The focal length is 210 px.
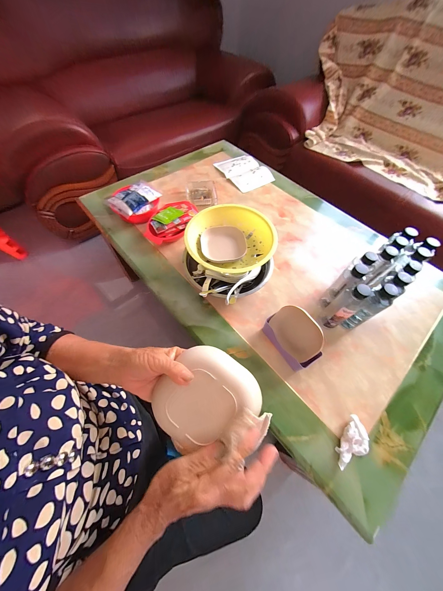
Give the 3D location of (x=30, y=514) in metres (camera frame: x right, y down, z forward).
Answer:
(-0.168, 0.193, 0.184)

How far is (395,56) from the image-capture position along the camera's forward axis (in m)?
1.17

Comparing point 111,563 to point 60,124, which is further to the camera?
point 60,124

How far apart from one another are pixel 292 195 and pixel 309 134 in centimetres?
66.6

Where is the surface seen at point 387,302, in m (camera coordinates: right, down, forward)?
(0.375, 0.016, 0.471)

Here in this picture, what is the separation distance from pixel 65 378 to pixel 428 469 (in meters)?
1.46

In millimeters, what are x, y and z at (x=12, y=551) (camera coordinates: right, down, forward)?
(-167, 205, 167)

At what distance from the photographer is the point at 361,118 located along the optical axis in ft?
4.38

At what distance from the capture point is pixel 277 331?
53.4 centimetres

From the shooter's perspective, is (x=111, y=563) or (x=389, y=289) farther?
(x=389, y=289)

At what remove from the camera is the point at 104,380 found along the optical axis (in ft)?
0.94

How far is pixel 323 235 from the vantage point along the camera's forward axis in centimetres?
77.9

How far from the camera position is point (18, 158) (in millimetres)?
1216

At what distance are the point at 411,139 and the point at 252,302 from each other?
1.53m

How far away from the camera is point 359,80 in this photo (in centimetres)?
129.6

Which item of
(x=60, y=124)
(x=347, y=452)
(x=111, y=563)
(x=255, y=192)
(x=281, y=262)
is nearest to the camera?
(x=111, y=563)

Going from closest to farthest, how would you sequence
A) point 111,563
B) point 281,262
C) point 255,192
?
point 111,563 → point 281,262 → point 255,192

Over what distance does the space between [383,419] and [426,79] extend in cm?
185.6

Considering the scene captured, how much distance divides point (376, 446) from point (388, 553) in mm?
683

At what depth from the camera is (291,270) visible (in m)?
0.70

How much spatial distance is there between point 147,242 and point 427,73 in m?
1.82

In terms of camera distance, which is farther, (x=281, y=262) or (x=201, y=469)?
(x=281, y=262)

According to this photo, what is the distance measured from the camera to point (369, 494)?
421 mm
